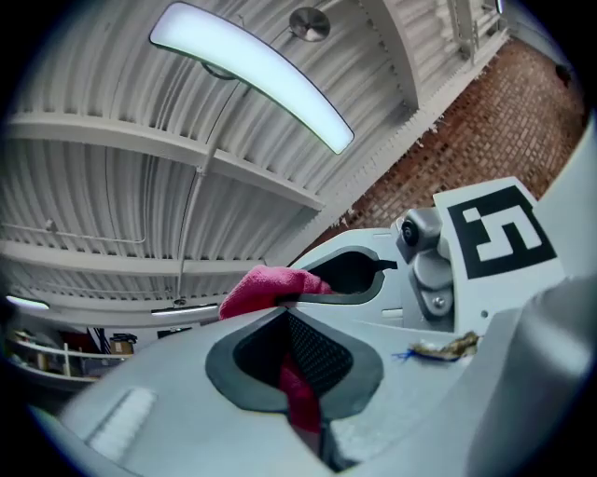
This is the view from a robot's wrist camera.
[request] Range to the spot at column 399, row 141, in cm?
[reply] 105.1
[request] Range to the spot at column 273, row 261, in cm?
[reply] 214.3
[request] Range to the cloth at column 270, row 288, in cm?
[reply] 10.1
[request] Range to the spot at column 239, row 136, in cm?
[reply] 81.6
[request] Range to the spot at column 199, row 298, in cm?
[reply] 241.9
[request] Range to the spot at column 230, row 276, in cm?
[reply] 234.7
